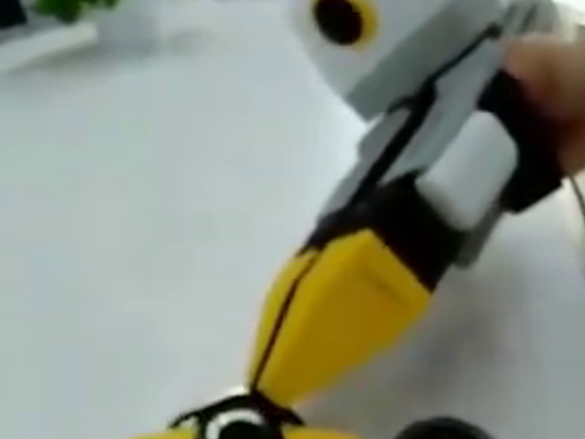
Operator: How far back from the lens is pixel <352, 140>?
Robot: approximately 0.359 m
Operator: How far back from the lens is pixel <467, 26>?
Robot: approximately 0.141 m
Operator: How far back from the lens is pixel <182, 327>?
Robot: approximately 0.183 m
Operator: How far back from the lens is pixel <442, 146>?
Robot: approximately 0.120 m
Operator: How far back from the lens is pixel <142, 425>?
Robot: approximately 0.140 m
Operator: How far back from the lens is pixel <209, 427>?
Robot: approximately 0.119 m
